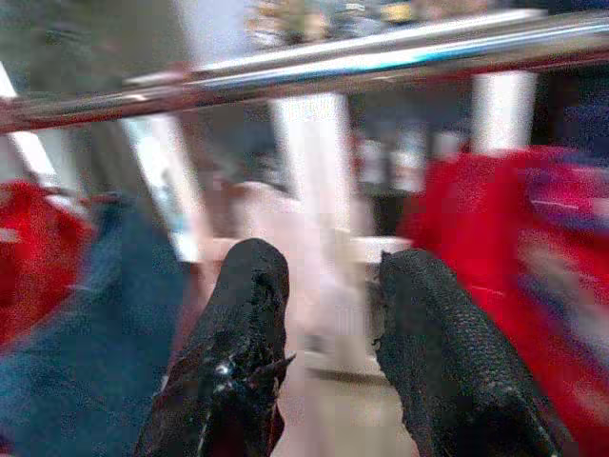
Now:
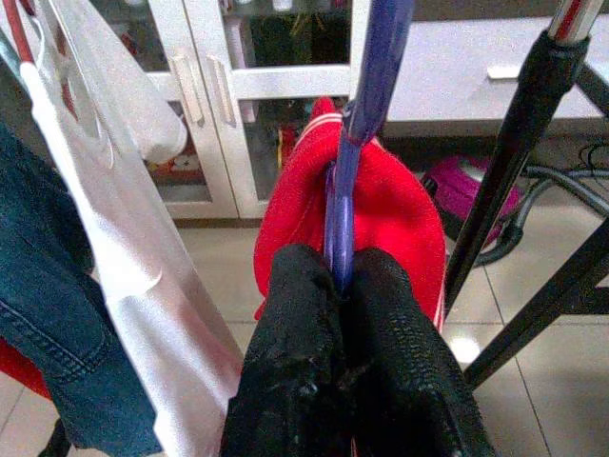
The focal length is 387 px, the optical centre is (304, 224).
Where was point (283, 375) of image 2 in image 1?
on the gripper
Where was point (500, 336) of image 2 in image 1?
out of view
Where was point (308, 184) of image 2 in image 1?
moved
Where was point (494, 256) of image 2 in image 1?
out of view
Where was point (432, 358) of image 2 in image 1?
on the gripper
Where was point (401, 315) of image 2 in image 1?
on the gripper
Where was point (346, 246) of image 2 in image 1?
out of view
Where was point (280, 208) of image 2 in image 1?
moved
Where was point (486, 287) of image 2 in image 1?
out of view
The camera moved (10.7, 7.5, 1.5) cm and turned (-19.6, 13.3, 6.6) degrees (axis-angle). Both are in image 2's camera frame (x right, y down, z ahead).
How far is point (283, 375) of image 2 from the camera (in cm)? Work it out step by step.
In image 1: it moves with the camera, so can't triangulate
Estimated depth ≈ 5.5 cm
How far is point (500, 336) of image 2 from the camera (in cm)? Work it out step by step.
In image 1: out of view, so can't triangulate
Estimated depth ≈ 54.8 cm
